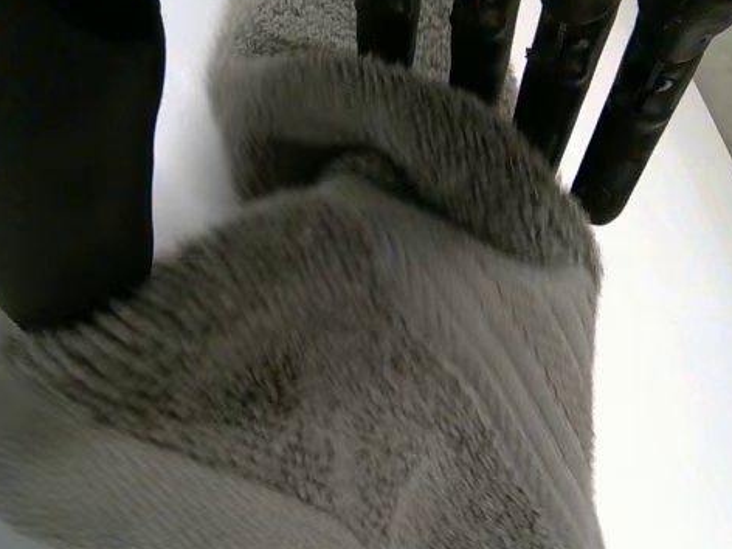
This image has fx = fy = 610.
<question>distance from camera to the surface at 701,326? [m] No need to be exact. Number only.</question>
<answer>0.47</answer>
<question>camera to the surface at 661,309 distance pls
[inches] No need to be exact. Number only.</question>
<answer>18</answer>
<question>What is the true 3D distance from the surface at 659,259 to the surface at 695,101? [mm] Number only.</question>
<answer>305</answer>
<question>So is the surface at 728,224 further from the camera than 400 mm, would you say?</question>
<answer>Yes.</answer>
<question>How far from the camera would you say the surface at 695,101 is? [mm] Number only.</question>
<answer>677</answer>
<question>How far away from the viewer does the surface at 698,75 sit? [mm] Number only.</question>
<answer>710</answer>
